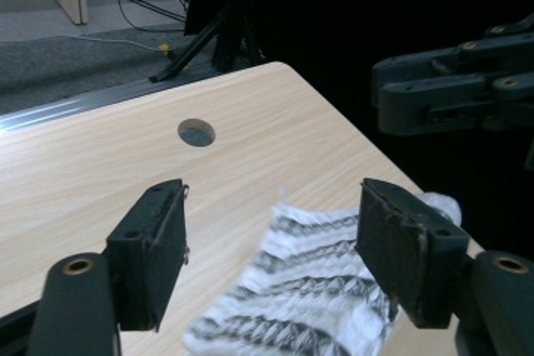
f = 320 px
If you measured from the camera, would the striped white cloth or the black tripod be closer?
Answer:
the striped white cloth
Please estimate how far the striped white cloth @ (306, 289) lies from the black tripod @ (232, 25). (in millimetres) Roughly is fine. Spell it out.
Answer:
one thousand two hundred fifty-two millimetres
